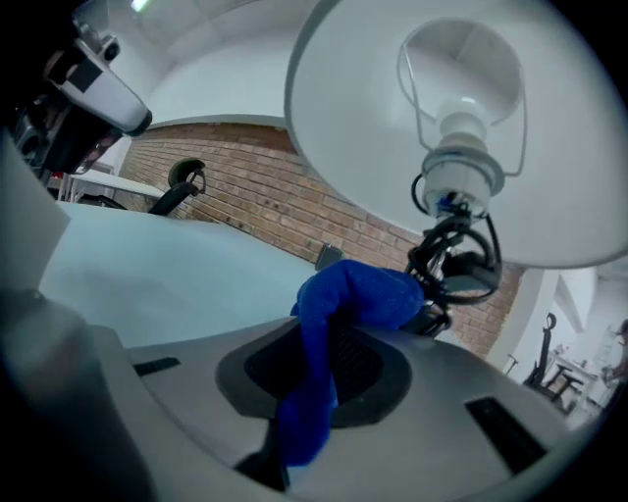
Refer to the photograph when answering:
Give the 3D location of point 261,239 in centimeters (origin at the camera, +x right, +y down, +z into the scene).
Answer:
(-30.7, -3.7, 81.0)

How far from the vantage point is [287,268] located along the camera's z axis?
529mm

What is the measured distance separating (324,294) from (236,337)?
5.8 cm

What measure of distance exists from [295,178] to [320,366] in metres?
0.838

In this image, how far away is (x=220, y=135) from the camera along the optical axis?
33.90 inches

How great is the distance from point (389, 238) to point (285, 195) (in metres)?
0.602

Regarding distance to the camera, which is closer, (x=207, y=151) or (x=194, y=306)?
(x=194, y=306)

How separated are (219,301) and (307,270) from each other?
0.421 m

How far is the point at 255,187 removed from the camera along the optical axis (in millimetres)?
814

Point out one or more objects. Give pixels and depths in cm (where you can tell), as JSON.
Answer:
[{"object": "white lampshade", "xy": [392, 119]}, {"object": "blue cloth", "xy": [352, 289], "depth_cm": 9.6}, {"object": "black wiring", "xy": [447, 260]}, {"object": "bulb socket", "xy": [462, 168]}]

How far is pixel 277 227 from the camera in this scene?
0.795 metres

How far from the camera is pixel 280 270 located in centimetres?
48.3

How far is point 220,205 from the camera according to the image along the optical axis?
852 millimetres

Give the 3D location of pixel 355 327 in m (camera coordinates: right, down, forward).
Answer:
(0.024, 0.050, 0.082)

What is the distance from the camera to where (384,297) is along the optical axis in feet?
0.297

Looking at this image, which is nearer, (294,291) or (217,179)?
(294,291)

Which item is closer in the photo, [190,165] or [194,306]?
[194,306]

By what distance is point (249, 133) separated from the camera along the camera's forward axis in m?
0.823
